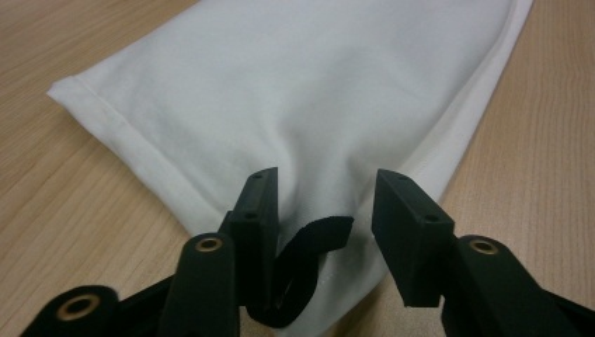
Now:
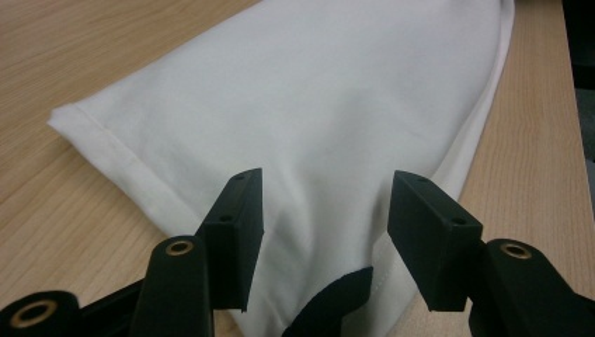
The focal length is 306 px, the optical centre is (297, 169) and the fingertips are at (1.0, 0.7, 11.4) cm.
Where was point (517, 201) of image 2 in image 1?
[569, 155]
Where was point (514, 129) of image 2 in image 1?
[561, 80]
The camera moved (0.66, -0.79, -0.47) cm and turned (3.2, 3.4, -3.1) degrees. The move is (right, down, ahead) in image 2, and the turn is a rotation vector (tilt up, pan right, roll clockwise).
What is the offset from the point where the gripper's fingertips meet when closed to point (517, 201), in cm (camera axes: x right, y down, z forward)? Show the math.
In image 1: (569, 155)
Lens distortion: small
With the camera's turn undone = (569, 155) rotated by (-3.2, -3.4, 3.1) degrees = (538, 186)
Shift in x = 538 - 517 = 21 px
Pixels from centre = 538 - 297 = 241 px
Depth = (focal length · move right - pixels from centre · move ahead) / shift = (306 · 0.66 - 241 · (-0.47)) / 21 = (201.96 - (-113.27)) / 21 = 315.23 / 21 = 15.0 cm
Right of the camera = (x - centre x) · depth / focal length = (517 - 297) · 15.0 / 306 = 10.8 cm
Down from the camera = (y - centre y) · depth / focal length = (201 - 169) · 15.0 / 306 = 1.6 cm
From the fingertips = (right, down, depth) - fingertips = (10.8, 1.6, 15.0) - (1.0, 0.7, 11.4) = (9.8, 0.9, 3.6) cm
Between the fingers? no
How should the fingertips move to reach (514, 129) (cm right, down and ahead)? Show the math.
In image 1: (561, 80)
Lens distortion: small
With the camera's turn undone = (561, 80) rotated by (-3.2, -3.4, 3.1) degrees = (531, 115)
Shift in x = 531 - 514 = 17 px
Pixels from centre = 531 - 297 = 234 px
Depth = (focal length · move right - pixels from centre · move ahead) / shift = (306 · 0.66 - 234 · (-0.47)) / 17 = (201.96 - (-109.98)) / 17 = 311.94 / 17 = 18.3 cm
Right of the camera ≈ 13.1 cm
Down from the camera ≈ -2.4 cm
From the fingertips = (right, down, depth) - fingertips = (13.1, -2.4, 18.3) - (1.0, 0.7, 11.4) = (12.1, -3.1, 6.9) cm
Between the fingers? no
